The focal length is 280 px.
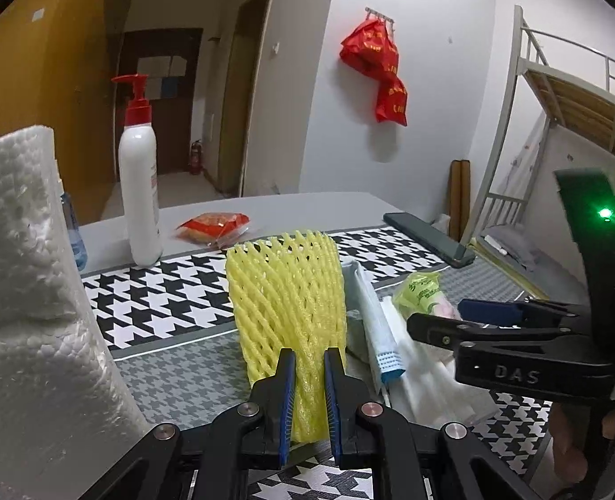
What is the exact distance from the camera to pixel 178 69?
104.33 inches

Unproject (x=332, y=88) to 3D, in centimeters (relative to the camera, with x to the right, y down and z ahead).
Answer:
(12.1, -80.0, 118.1)

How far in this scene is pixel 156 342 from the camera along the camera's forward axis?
7.00 inches

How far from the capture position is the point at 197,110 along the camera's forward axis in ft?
10.100

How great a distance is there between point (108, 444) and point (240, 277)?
0.356 ft

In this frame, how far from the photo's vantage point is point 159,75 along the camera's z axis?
2.559m

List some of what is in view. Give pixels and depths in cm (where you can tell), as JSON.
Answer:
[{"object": "houndstooth cloth", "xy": [164, 296], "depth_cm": 22.5}, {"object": "paper towel roll", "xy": [16, 309]}, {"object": "yellow foam net sleeve", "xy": [289, 296]}]

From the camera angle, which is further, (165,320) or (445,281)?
(445,281)

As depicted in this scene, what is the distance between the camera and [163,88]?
267.9 centimetres

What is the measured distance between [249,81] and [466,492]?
2.839 meters

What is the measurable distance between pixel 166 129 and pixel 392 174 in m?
2.902

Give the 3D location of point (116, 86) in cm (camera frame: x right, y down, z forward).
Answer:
(-229.1, -210.7, 230.3)

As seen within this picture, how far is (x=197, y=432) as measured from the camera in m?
0.065

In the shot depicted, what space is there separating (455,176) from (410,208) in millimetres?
554

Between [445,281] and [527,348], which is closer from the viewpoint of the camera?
[527,348]

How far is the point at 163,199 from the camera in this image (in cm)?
244.3

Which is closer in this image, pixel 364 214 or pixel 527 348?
pixel 527 348

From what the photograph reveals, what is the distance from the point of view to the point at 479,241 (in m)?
1.269
